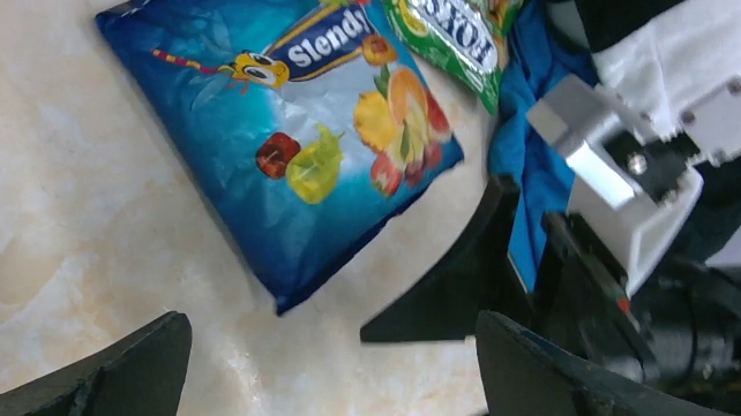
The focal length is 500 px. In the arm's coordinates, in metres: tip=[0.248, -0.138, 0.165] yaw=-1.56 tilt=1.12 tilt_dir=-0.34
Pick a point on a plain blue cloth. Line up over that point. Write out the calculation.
Plain blue cloth: at (523, 158)
Going straight down, the gripper lands at: (169, 322)
Offset right in the picture ≈ 0.296 m
Offset up in the picture ≈ 0.148 m
Picture right, in the arm's axes = (cos(yaw), sin(yaw)) = (cos(-1.56), sin(-1.56)) = (0.011, -1.000)
Picture up, in the arm's axes = (-sin(yaw), cos(yaw)) = (1.000, 0.011)
Move = offset right * picture right + offset up * picture up = 0.296 * (0.011, -1.000) + 0.148 * (1.000, 0.011) = (0.151, -0.294) m
Target = tip + move = (0.248, -0.138) + (0.151, -0.294) = (0.399, -0.432) m
Distance to move = sqrt(0.151^2 + (-0.294)^2) = 0.331 m
Lined up before the move (within 0.02 m)? 0.331 >= 0.02, so no
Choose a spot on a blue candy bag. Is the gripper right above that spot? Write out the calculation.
Blue candy bag: at (271, 66)
Going straight down, the gripper lands at: (169, 322)
Offset right in the picture ≈ 0.038 m
Offset up in the picture ≈ 0.146 m
Picture right, in the arm's axes = (cos(yaw), sin(yaw)) = (cos(-1.56), sin(-1.56)) = (0.011, -1.000)
Picture up, in the arm's axes = (-sin(yaw), cos(yaw)) = (1.000, 0.011)
Move = offset right * picture right + offset up * picture up = 0.038 * (0.011, -1.000) + 0.146 * (1.000, 0.011) = (0.146, -0.036) m
Target = tip + move = (0.248, -0.138) + (0.146, -0.036) = (0.394, -0.174) m
Distance to move = sqrt(0.146^2 + (-0.036)^2) = 0.150 m
Lined up (within 0.02 m)? 0.150 >= 0.02, so no
